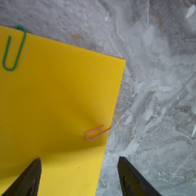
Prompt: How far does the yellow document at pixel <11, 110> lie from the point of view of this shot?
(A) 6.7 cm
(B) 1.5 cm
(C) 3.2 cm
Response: A

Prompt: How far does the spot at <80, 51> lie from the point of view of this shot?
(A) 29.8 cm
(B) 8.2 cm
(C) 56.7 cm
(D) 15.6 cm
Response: B

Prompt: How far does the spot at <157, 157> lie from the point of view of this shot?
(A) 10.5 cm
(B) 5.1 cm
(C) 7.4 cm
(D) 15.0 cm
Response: D

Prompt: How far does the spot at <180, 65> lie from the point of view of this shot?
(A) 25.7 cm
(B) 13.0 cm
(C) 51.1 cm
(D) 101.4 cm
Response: B

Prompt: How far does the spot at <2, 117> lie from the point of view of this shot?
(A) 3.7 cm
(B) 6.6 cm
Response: B

